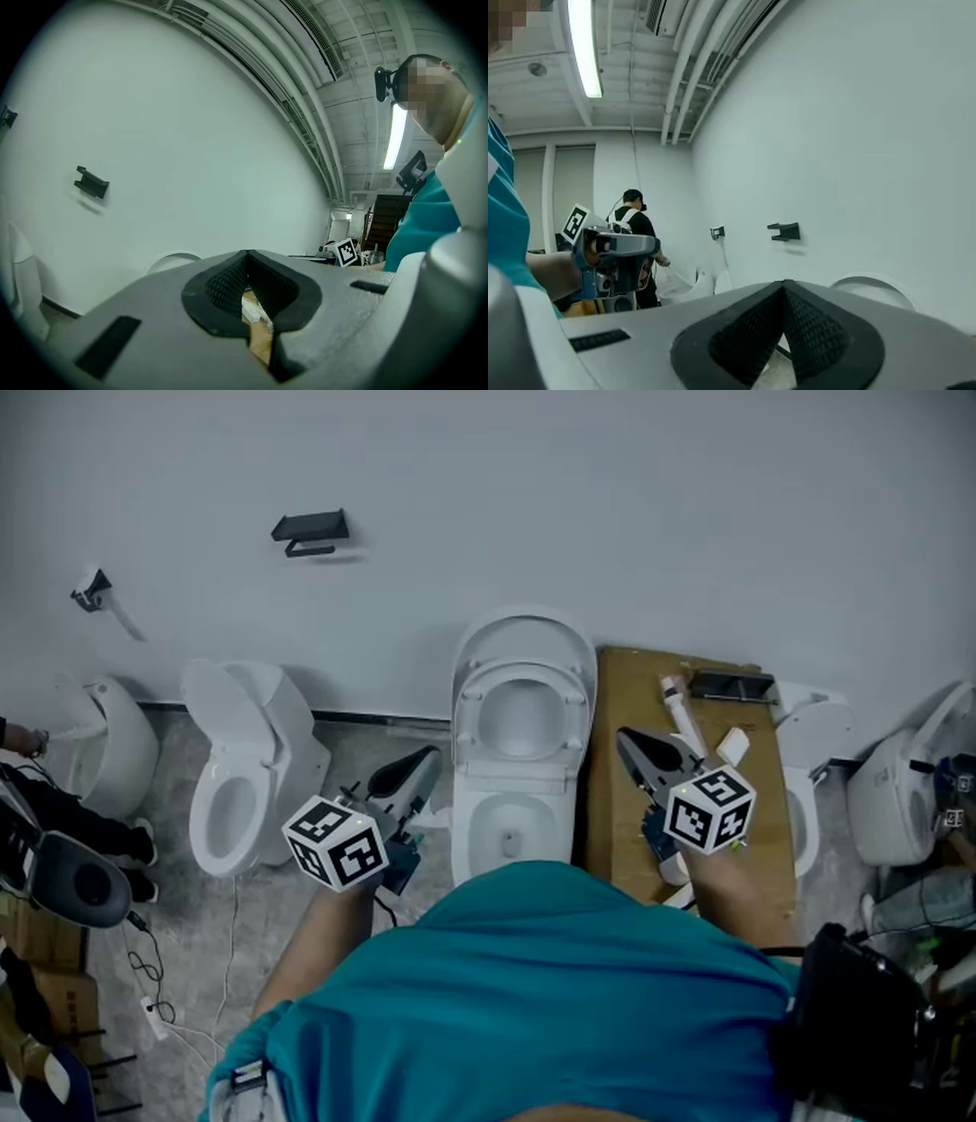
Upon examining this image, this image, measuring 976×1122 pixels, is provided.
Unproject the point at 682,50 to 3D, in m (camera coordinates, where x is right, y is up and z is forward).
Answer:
(-0.465, 1.141, 1.225)

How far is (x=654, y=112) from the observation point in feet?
8.306

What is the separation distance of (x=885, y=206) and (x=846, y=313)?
0.628 m

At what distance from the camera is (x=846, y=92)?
56.2 centimetres

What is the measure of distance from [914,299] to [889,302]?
7.6 centimetres

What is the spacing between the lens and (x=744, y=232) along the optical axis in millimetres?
1458

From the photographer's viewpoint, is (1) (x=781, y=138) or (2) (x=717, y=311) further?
(1) (x=781, y=138)

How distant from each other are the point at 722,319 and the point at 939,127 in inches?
27.22

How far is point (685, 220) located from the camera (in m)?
2.711

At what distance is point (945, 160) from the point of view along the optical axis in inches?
10.38

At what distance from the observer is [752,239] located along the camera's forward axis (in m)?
1.337

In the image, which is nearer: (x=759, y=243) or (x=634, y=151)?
(x=759, y=243)

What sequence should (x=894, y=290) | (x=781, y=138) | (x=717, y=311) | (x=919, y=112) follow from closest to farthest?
(x=717, y=311) → (x=894, y=290) → (x=919, y=112) → (x=781, y=138)

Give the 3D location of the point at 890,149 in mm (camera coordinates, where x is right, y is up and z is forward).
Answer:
(527, 164, 430)

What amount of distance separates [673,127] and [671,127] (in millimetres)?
20

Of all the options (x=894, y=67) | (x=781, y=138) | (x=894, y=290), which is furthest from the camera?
(x=781, y=138)

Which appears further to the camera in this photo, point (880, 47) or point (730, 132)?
point (730, 132)

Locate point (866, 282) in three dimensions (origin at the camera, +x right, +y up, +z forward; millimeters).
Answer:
(348, -245, 349)

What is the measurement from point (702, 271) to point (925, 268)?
2.118 metres

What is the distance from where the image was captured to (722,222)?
185.6 cm

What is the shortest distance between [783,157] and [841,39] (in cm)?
67.5

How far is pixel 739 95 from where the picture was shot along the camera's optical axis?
4.630ft

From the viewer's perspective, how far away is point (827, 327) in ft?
0.188
